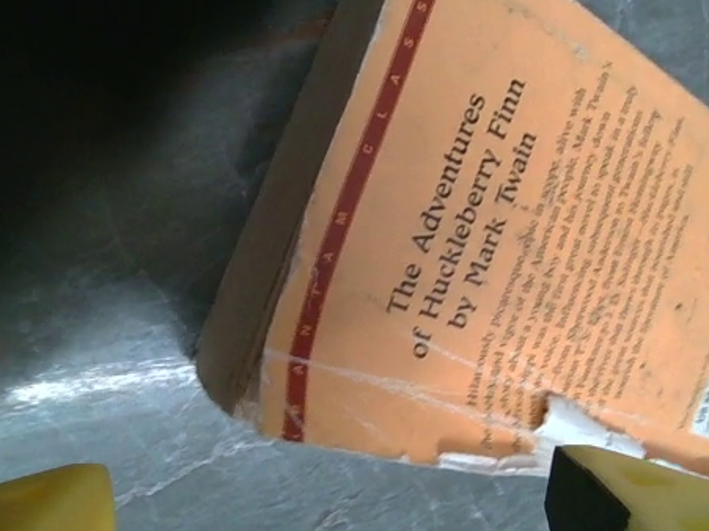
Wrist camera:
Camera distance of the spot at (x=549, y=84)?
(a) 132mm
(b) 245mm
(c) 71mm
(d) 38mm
(a) 132mm
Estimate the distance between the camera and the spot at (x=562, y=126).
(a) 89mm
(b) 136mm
(b) 136mm
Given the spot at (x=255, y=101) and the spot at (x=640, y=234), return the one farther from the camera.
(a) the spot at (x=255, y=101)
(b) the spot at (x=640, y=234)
(b) the spot at (x=640, y=234)
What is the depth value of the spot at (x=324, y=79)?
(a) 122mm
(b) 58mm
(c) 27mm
(a) 122mm
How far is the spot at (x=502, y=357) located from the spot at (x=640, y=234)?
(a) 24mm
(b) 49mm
(b) 49mm
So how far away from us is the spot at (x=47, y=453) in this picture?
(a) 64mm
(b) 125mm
(b) 125mm
